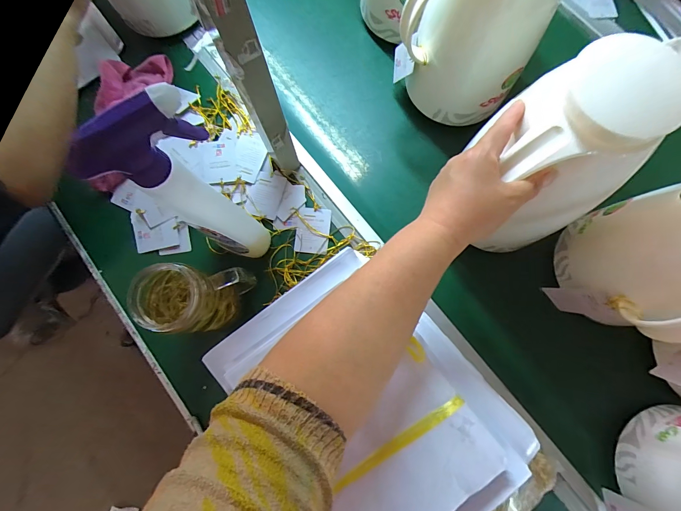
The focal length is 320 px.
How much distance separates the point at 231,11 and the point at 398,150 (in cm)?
33.6

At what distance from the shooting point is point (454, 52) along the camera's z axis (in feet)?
1.338

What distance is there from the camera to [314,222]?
0.498 meters

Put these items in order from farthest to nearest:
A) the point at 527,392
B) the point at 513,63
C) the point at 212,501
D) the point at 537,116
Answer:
1. the point at 527,392
2. the point at 513,63
3. the point at 537,116
4. the point at 212,501

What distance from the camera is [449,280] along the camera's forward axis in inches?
18.56

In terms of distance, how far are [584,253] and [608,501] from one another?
312mm

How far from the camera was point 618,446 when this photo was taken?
0.418m

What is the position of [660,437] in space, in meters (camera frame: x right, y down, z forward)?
(0.378, 0.215, 0.381)

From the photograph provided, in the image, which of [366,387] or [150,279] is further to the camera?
[150,279]

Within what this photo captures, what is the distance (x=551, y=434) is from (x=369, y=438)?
0.294 metres

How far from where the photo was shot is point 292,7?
0.587 metres

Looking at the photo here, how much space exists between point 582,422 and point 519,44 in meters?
0.506

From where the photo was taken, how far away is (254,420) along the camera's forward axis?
8.55 inches

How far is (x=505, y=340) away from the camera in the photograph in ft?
1.558

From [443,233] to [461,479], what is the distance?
9.20 inches

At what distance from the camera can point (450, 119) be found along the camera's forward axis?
1.634ft

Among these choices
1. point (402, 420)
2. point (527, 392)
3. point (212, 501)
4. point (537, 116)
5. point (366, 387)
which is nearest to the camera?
point (212, 501)

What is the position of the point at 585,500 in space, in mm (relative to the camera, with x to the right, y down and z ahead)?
(313, 314, 413)

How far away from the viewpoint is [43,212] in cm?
50.2

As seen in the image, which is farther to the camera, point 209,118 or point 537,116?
point 209,118

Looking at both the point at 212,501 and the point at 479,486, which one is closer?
the point at 212,501

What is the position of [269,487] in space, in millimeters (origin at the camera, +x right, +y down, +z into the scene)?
(-42, 138, 192)

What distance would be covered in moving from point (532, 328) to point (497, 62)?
0.370 meters
